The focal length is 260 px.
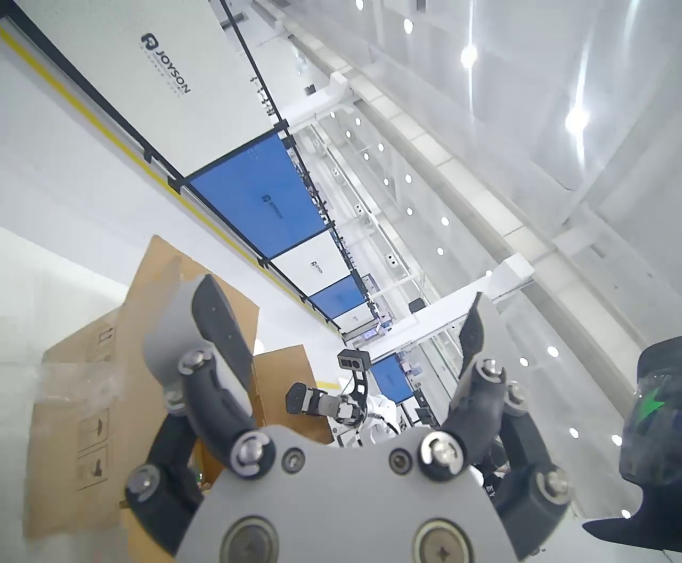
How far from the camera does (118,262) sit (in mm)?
1307

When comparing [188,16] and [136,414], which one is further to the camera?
[188,16]

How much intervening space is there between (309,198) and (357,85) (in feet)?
16.791

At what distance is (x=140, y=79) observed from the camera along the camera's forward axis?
1.590 metres

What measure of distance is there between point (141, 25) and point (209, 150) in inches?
34.52

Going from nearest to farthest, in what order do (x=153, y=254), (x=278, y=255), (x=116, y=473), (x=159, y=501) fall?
(x=159, y=501) < (x=116, y=473) < (x=153, y=254) < (x=278, y=255)

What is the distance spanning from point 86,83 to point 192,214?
1.108 metres

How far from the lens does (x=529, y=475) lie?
0.061m

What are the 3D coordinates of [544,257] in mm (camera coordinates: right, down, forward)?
(3495, -428, 4409)

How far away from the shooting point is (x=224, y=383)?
7.6 centimetres

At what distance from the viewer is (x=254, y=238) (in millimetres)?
3069

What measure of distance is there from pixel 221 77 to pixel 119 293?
2048 millimetres

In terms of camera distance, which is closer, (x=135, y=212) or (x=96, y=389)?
(x=96, y=389)

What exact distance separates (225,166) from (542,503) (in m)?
2.758

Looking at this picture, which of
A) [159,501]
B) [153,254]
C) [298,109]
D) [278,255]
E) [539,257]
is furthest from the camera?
[298,109]

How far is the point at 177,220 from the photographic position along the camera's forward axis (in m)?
2.046

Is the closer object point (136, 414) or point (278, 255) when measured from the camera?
point (136, 414)

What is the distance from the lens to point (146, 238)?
5.261 ft

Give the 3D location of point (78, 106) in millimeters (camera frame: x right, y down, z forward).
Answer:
(-1734, -1124, 1462)

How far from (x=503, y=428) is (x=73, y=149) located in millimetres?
2199

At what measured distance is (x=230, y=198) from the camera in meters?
2.548

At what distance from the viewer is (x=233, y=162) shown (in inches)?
90.30

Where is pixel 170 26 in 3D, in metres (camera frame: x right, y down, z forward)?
(-1.122, -1.618, 1.452)
